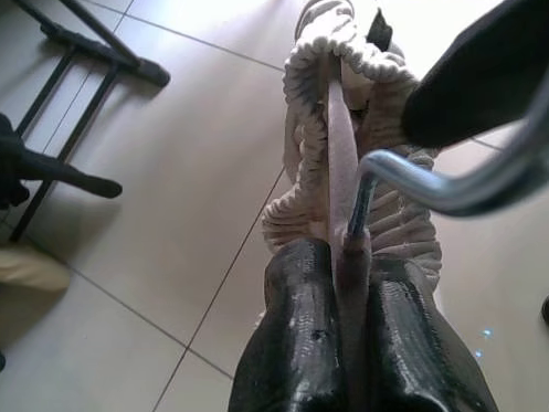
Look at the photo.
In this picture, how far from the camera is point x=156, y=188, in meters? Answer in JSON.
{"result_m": 0.93}
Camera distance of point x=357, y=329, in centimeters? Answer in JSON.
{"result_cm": 7}
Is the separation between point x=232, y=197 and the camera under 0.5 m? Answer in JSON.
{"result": false}
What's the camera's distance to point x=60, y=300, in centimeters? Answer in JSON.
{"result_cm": 94}
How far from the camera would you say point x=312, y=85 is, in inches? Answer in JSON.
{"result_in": 5}
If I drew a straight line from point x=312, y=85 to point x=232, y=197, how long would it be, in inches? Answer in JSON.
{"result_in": 29}
